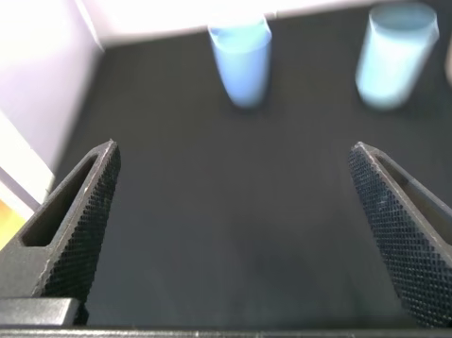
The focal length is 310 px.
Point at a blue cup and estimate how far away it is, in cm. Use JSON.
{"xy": [241, 59], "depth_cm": 40.2}
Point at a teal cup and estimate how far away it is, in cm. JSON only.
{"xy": [394, 53], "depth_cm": 36.0}
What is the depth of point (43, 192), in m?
0.477
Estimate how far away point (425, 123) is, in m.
0.384
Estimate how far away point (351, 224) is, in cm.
32.1
